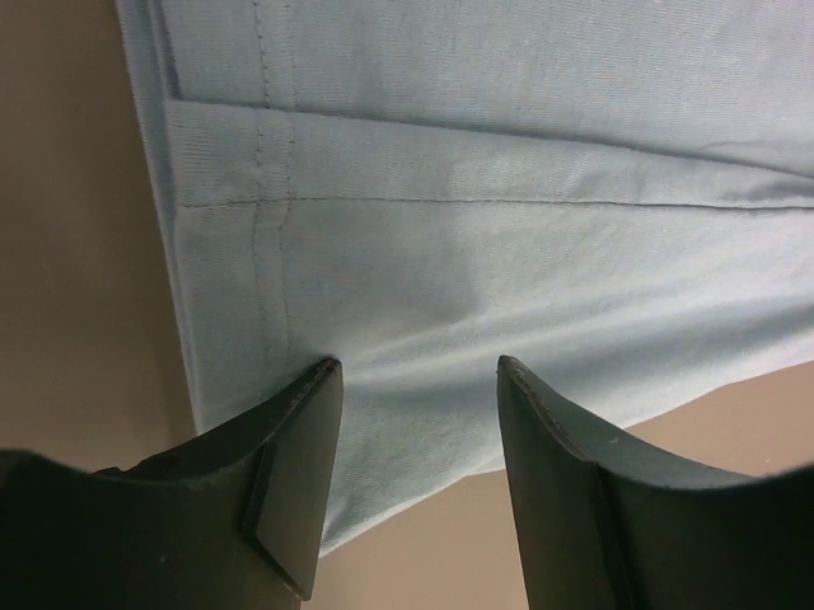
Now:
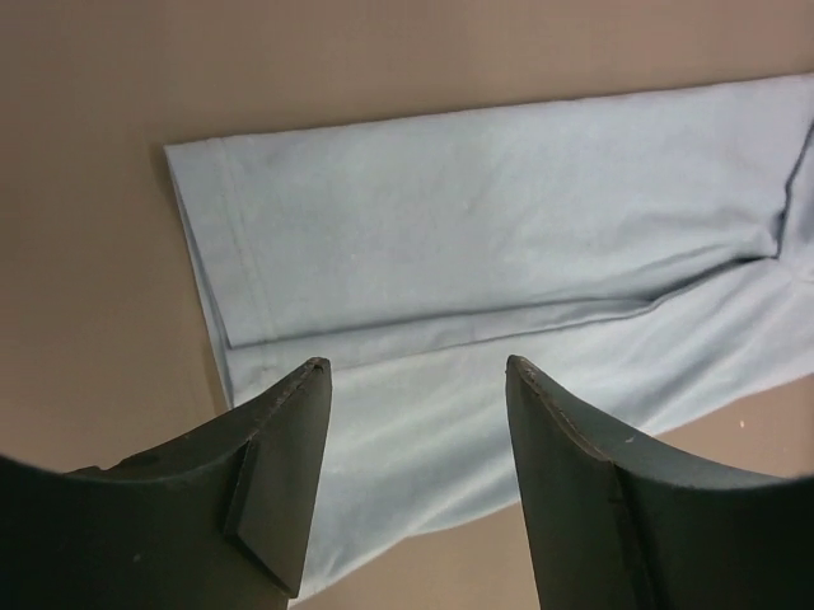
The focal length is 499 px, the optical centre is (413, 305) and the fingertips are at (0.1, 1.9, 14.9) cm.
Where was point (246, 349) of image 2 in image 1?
[220, 107]
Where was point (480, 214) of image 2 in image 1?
out of view
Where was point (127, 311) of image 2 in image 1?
out of view
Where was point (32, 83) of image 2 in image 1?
out of view
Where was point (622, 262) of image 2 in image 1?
out of view
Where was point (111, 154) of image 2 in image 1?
out of view
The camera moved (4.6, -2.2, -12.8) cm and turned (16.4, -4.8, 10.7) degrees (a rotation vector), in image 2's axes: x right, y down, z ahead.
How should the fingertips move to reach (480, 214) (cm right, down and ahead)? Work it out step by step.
Match in image 1: out of view, so can't triangulate
Estimated depth ≈ 27.3 cm
Right of the camera = (x - centre x) × depth / focal length = (480 - 413) × 27.3 / 499 = 3.7 cm
Down from the camera = (y - centre y) × depth / focal length = (214 - 305) × 27.3 / 499 = -5.0 cm
From the fingertips = (right, down, depth) - fingertips = (3.7, -5.0, 27.3) - (0.1, 1.9, 14.9) = (3.6, -6.9, 12.4) cm
Would closing now pinch that exact spot? no
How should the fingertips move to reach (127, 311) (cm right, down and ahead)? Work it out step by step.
Match in image 1: out of view, so can't triangulate
Estimated depth ≈ 21.3 cm
Right of the camera = (x - centre x) × depth / focal length = (127 - 413) × 21.3 / 499 = -12.2 cm
Down from the camera = (y - centre y) × depth / focal length = (311 - 305) × 21.3 / 499 = 0.3 cm
From the fingertips = (right, down, depth) - fingertips = (-12.2, 0.3, 21.3) - (0.1, 1.9, 14.9) = (-12.3, -1.6, 6.4) cm
Would closing now pinch that exact spot? no
